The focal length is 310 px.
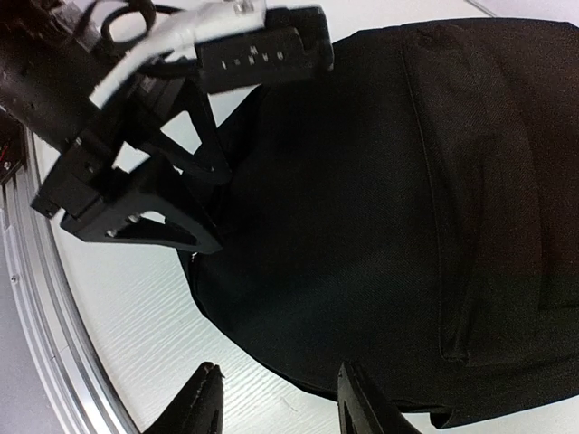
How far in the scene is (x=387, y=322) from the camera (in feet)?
0.560

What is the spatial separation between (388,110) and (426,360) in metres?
0.161

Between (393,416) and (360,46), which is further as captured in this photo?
(360,46)

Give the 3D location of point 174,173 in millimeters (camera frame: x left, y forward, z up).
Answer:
(49, 133, 20)

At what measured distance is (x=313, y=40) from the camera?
0.335 feet

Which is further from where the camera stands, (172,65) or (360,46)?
(360,46)

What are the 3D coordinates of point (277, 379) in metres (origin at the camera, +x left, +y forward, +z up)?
(0.005, 0.240, -0.137)

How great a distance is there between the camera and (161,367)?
10.05 inches

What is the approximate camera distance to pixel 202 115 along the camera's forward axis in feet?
0.574

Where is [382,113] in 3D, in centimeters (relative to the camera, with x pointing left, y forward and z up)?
(-6.7, 19.5, 7.0)

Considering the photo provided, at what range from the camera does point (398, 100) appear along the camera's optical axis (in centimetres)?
19.3

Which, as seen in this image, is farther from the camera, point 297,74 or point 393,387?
point 393,387

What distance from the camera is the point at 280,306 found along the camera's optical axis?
0.662 feet

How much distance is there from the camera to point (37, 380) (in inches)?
9.89

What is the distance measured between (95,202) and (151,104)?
5.5 centimetres

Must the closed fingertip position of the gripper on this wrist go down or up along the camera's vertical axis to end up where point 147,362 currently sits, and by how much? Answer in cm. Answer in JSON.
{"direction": "down", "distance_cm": 8.7}

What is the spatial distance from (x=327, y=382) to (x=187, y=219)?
135mm

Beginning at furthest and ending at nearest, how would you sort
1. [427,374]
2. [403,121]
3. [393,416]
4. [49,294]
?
[49,294], [403,121], [427,374], [393,416]

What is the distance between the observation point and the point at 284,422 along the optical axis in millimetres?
226

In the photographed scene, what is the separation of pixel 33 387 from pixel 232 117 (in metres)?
0.386

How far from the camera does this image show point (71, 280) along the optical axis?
0.978 feet

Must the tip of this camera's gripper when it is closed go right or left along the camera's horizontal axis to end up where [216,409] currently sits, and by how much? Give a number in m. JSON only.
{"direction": "left", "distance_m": 0.025}

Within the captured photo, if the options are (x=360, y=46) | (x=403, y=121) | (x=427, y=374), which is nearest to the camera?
(x=427, y=374)

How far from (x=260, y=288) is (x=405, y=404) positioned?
0.126m

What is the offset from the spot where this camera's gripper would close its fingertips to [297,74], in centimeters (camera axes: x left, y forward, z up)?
(-0.3, 1.6, 10.6)

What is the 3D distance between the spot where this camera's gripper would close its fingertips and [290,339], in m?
0.105

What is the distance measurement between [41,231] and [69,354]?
6.46 inches
